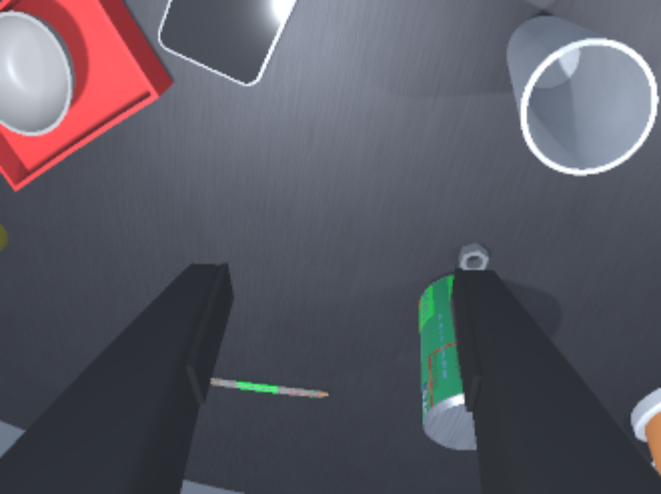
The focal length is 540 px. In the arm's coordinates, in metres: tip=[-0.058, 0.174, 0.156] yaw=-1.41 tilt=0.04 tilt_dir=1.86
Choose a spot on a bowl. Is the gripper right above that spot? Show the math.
Bowl: pixel (23, 73)
Where the gripper would land: (374, 39)
Gap right in the image ~ -0.253 m
Gap up in the image ~ -0.015 m
Image right, in the arm's axes = (cos(yaw), sin(yaw)) = (cos(-1.41), sin(-1.41)) = (0.160, -0.987)
Image up, in the arm's axes = (-sin(yaw), cos(yaw)) = (0.987, 0.160)
Move = gap right * image right + gap up * image up = -0.253 * (0.160, -0.987) + (-0.015) * (0.987, 0.160) = (-0.055, 0.247) m
Target = tip + move = (-0.058, 0.174) + (-0.055, 0.247) = (-0.113, 0.421) m
Length of the move = sqrt((-0.055)**2 + 0.247**2) = 0.253 m
Lined up (within 0.02 m)? 0.253 >= 0.02, so no
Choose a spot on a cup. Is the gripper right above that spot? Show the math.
Cup: pixel (579, 95)
Where the gripper would land: (374, 39)
Gap right in the image ~ 0.123 m
Gap up in the image ~ -0.020 m
Image right, in the arm's axes = (cos(yaw), sin(yaw)) = (cos(-1.41), sin(-1.41)) = (0.160, -0.987)
Image up, in the arm's axes = (-sin(yaw), cos(yaw)) = (0.987, 0.160)
Move = gap right * image right + gap up * image up = 0.123 * (0.160, -0.987) + (-0.020) * (0.987, 0.160) = (0.000, -0.125) m
Target = tip + move = (-0.058, 0.174) + (0.000, -0.125) = (-0.058, 0.049) m
Length of the move = sqrt(0.000**2 + (-0.125)**2) = 0.125 m
Lined up (within 0.02 m)? 0.125 >= 0.02, so no
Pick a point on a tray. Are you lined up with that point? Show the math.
Tray: pixel (91, 53)
Where the gripper would land: (374, 39)
Gap right in the image ~ -0.192 m
Gap up in the image ~ -0.005 m
Image right, in the arm's axes = (cos(yaw), sin(yaw)) = (cos(-1.41), sin(-1.41)) = (0.160, -0.987)
Image up, in the arm's axes = (-sin(yaw), cos(yaw)) = (0.987, 0.160)
Move = gap right * image right + gap up * image up = -0.192 * (0.160, -0.987) + (-0.005) * (0.987, 0.160) = (-0.036, 0.189) m
Target = tip + move = (-0.058, 0.174) + (-0.036, 0.189) = (-0.094, 0.363) m
Length of the move = sqrt((-0.036)**2 + 0.189**2) = 0.192 m
Lined up (within 0.02 m)? 0.192 >= 0.02, so no
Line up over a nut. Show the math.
Nut: pixel (469, 253)
Where the gripper would land: (374, 39)
Gap right in the image ~ 0.072 m
Gap up in the image ~ -0.151 m
Image right, in the arm's axes = (cos(yaw), sin(yaw)) = (cos(-1.41), sin(-1.41)) = (0.160, -0.987)
Image up, in the arm's axes = (-sin(yaw), cos(yaw)) = (0.987, 0.160)
Move = gap right * image right + gap up * image up = 0.072 * (0.160, -0.987) + (-0.151) * (0.987, 0.160) = (-0.138, -0.095) m
Target = tip + move = (-0.058, 0.174) + (-0.138, -0.095) = (-0.196, 0.079) m
Length of the move = sqrt((-0.138)**2 + (-0.095)**2) = 0.168 m
Lined up before the move (within 0.02 m)? 0.168 >= 0.02, so no
